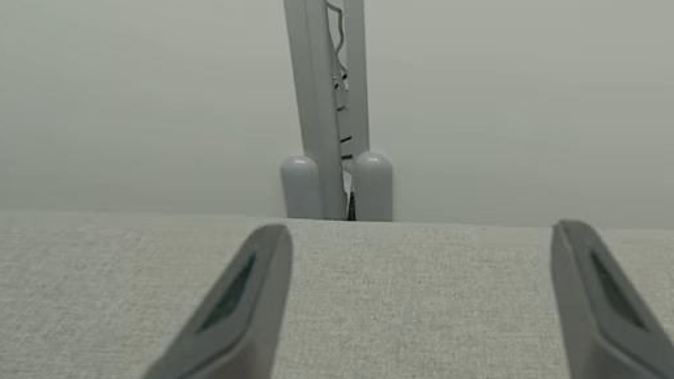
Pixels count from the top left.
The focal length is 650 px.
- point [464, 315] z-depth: 29.7 cm
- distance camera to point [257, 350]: 8.5 cm
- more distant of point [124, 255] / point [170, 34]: point [170, 34]
